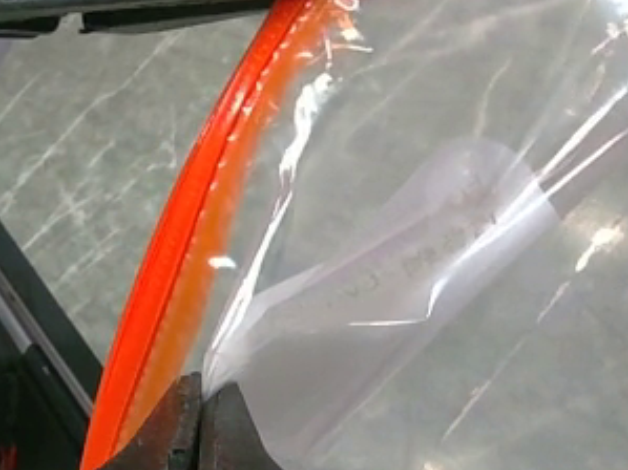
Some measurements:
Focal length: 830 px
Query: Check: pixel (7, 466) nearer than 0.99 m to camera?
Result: yes
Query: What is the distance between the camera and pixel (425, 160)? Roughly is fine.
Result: 0.39 m or so.
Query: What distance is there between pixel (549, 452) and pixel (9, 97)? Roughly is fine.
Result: 0.50 m or so.
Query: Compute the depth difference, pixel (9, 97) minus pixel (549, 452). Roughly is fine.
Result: Around 0.33 m, I think.
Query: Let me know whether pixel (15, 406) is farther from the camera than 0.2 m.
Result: yes
